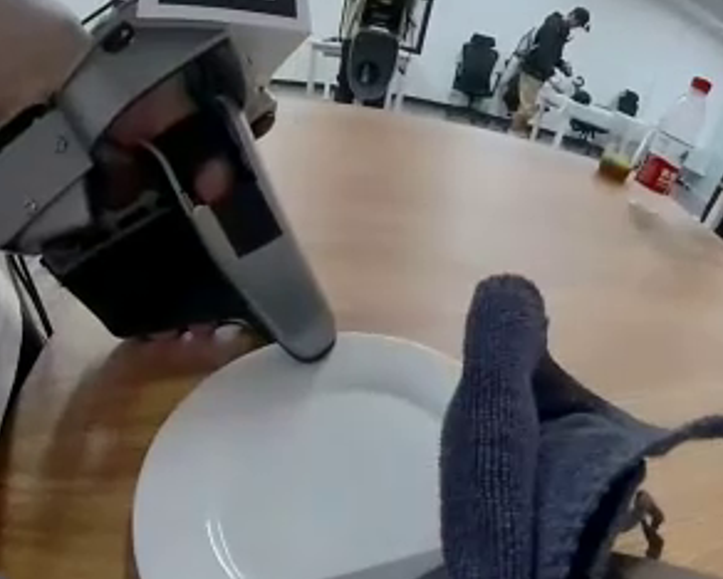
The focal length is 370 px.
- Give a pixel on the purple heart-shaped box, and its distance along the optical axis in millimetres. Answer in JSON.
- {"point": null, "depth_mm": null}
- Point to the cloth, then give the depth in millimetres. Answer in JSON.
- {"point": [518, 454], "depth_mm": 69}
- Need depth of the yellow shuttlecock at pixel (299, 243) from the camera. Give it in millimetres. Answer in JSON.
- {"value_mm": null}
